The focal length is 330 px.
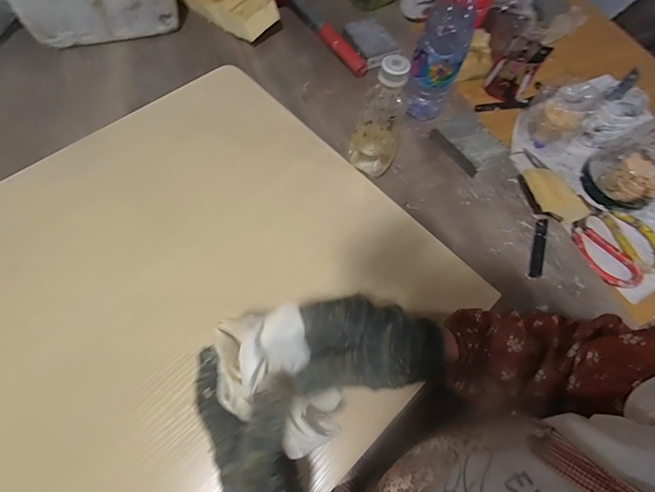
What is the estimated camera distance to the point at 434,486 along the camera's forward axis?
0.719 ft

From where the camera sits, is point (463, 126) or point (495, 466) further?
point (463, 126)

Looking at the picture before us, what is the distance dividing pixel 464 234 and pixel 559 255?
0.423 ft

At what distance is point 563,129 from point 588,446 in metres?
0.468

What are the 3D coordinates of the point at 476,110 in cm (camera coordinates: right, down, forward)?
(25.7, -23.3, 57.0)

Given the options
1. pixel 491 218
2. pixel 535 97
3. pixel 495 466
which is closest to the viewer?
pixel 495 466

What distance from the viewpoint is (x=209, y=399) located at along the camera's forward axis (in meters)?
0.268

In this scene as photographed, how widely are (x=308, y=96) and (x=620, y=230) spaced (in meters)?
0.505

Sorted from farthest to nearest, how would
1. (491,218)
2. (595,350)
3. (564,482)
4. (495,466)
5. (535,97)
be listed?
(535,97), (491,218), (595,350), (495,466), (564,482)

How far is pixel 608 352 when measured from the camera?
253mm

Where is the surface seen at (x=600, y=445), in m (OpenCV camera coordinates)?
(0.156, 0.113, 0.188)

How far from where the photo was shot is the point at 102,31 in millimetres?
551

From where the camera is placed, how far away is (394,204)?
17.69 inches

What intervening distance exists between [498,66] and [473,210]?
0.266m

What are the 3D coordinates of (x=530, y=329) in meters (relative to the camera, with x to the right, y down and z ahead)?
(0.179, 0.073, 0.290)

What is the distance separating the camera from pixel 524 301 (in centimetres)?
41.5

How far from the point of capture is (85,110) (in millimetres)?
505

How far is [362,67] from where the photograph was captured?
0.550m

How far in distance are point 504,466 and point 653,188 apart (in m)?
0.449

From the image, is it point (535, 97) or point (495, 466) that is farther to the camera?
point (535, 97)

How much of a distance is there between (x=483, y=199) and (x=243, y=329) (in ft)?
1.254

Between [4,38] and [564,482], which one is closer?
[564,482]

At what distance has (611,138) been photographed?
510mm
